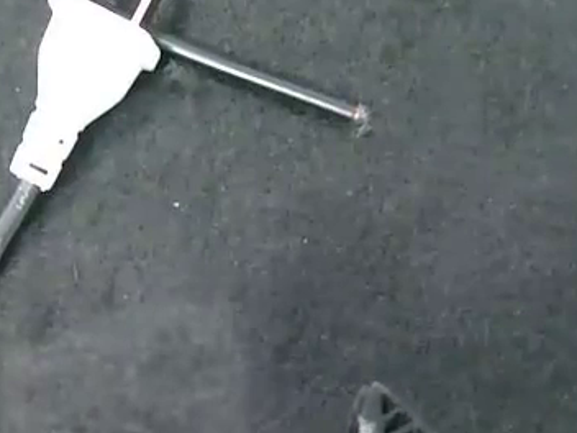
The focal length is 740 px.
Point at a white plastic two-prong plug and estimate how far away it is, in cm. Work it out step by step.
Pixel: (94, 53)
Edge pixels: (37, 55), (136, 78)
Size in pixels = √((136 − 37)² + (78 − 55)²) = 102 px
Real size ≈ 2.1 cm
Depth = focal length × real size / size in pixels = 740 × 2.1 / 102 = 15.2 cm
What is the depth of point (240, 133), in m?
0.16
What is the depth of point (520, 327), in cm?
15.3
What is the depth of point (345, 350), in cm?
15.7
